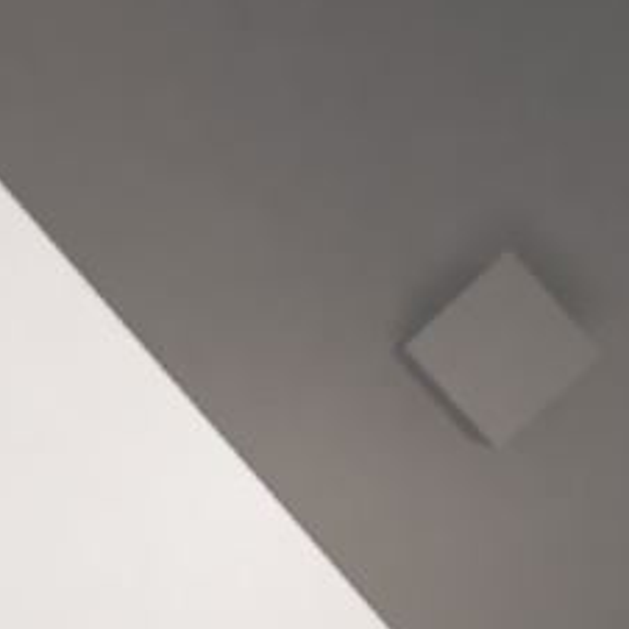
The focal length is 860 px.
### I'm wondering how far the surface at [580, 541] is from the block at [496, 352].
0.101 m

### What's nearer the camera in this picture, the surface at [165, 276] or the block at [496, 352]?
the block at [496, 352]

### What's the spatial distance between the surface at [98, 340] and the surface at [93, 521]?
0.204 m

